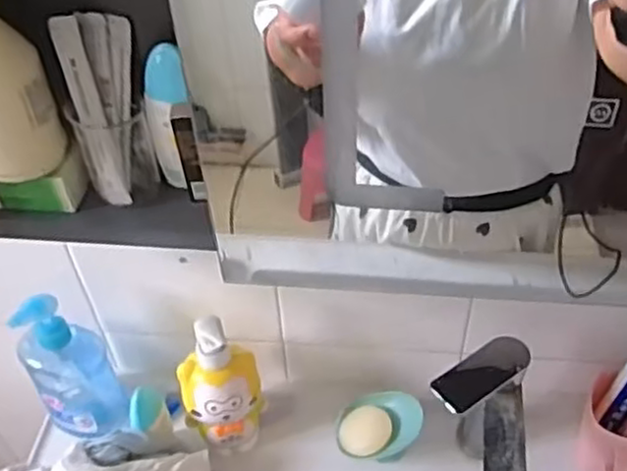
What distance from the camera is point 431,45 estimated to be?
82.8cm

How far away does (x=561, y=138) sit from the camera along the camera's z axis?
36.08 inches

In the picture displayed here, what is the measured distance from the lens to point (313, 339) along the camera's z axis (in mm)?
786

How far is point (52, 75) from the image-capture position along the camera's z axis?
21.44 inches

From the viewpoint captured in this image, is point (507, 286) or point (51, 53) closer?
point (51, 53)

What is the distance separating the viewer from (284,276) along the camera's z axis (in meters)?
1.005

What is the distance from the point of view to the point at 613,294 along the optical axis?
0.944 meters

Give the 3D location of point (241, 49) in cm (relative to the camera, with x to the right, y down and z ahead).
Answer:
(-19.6, -52.4, 218.5)

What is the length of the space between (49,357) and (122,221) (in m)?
0.229

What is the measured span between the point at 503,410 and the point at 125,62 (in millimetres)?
439

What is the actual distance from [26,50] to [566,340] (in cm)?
56.6

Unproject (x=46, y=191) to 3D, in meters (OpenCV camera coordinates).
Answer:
(-0.194, -0.029, 0.566)

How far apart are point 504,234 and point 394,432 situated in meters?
0.376

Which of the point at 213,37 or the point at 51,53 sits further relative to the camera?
the point at 213,37

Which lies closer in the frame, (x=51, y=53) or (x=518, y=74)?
(x=51, y=53)

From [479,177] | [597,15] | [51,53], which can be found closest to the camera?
[51,53]

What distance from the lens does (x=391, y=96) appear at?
879 mm

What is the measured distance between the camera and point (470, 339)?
75.2cm

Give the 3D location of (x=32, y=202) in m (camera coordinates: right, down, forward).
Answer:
(-0.209, -0.021, 0.576)

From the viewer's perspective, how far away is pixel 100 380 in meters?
0.778

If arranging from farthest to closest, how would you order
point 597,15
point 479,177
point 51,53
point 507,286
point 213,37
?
point 213,37 > point 507,286 > point 479,177 > point 597,15 > point 51,53

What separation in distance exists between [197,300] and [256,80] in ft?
5.174

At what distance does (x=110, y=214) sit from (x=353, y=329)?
299 mm
